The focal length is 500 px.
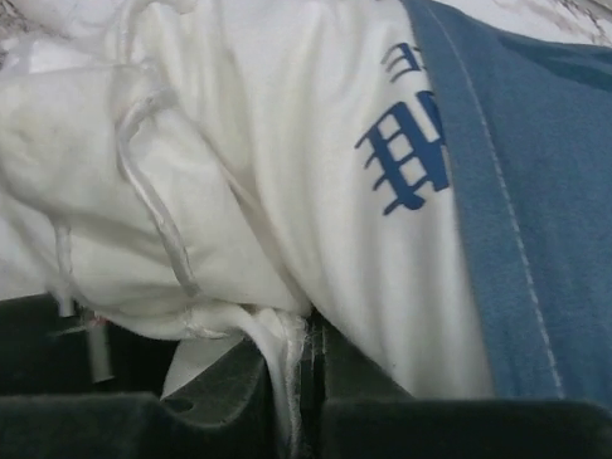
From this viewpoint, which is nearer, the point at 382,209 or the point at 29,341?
the point at 382,209

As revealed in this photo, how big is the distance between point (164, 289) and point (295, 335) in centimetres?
3.1

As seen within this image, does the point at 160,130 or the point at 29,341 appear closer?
the point at 160,130

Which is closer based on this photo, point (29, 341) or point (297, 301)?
point (297, 301)

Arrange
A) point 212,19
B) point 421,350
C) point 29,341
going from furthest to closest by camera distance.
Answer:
point 29,341, point 212,19, point 421,350

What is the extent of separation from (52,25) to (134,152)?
1.156ft

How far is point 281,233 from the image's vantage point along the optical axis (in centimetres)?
11.1

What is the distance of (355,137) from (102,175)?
0.055 m

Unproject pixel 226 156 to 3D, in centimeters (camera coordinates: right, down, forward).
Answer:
(-1.8, -1.7, 11.6)

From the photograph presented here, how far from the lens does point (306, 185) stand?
0.366 feet

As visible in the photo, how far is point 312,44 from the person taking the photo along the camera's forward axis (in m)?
0.123

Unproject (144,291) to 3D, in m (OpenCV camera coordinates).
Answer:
(-0.036, 0.014, 0.111)

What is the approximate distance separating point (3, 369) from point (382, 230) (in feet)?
0.558

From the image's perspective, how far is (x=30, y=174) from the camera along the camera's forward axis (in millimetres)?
105

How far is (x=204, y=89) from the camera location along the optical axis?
119 mm

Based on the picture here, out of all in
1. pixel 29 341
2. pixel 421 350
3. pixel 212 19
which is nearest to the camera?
pixel 421 350

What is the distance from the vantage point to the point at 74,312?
20.1 centimetres

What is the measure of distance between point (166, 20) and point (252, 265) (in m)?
0.064

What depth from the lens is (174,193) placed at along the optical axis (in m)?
0.107

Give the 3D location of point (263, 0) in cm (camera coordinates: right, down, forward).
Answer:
(-1.1, -5.9, 13.0)

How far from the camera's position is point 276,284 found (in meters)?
0.114

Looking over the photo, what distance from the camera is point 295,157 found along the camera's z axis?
0.113 m

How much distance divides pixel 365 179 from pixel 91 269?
0.209ft
